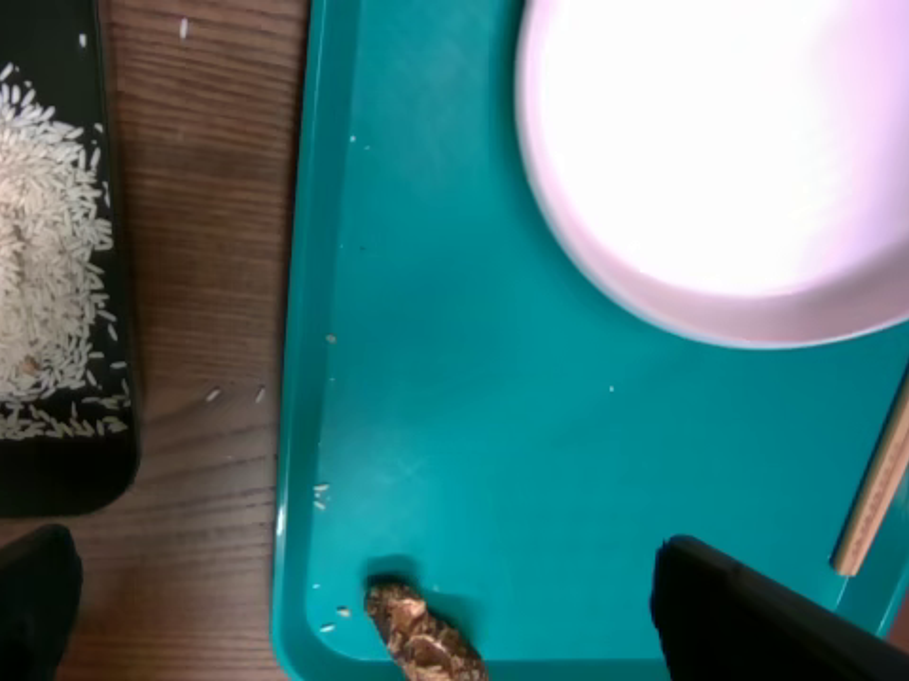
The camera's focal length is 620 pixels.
As pictured, are the gripper fingers to the right or the left of the teal tray at pixel [529, 436]?
=> left
Looking at the picture, is the brown scrap at pixel [432, 653] to the right or to the left of the fingertips?
=> right
If the camera-carrying gripper advances 20 cm, do the fingertips travel past the point even with the teal tray at pixel [529, 436]? Write 1 for yes and 0 for no.
=> 1
On the screen, to get to the brown scrap at pixel [432, 653], which vertical direction does the teal tray at pixel [529, 436] need to take?
=> down
